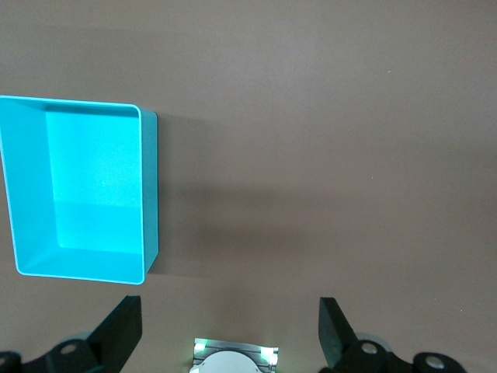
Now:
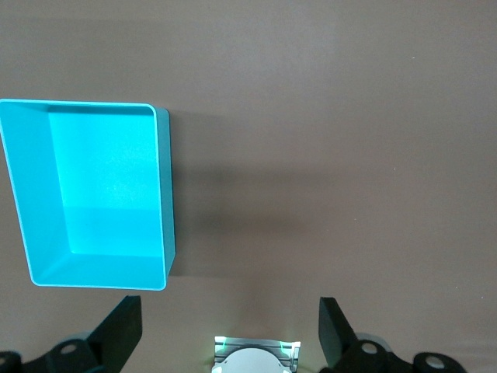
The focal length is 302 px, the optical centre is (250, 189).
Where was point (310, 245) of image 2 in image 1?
[289, 249]
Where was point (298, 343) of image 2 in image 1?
[277, 349]
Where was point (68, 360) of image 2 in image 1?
on the gripper
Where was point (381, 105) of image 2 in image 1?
[359, 115]
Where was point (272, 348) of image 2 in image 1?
[250, 353]
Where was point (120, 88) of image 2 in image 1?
[113, 91]
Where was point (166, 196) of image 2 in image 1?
[150, 194]
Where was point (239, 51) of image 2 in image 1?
[225, 60]
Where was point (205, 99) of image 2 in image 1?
[191, 104]
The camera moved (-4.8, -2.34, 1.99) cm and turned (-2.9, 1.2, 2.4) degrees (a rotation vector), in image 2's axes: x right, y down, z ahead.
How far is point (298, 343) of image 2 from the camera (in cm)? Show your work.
Same point in image 1: (277, 349)
Lens distortion: small
Without the rotation = (277, 349) rotated by (2.9, -1.2, -2.4) degrees = (276, 329)
Parallax in x = 276 − 298 = -22 px
Pixels from centre = 276 − 250 = 26 px
Depth = (focal length × move right − pixels from centre × move ahead) ÷ parallax = (302 × (-4.8) − 26 × 1.99) ÷ (-22) = (-1449.6 − 51.74) ÷ (-22) = -1501.34 ÷ (-22) = 68.2 cm
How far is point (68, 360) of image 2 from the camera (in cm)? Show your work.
Same point in image 1: it moves with the camera, so can't triangulate
Depth by eye ≈ 9.7 cm
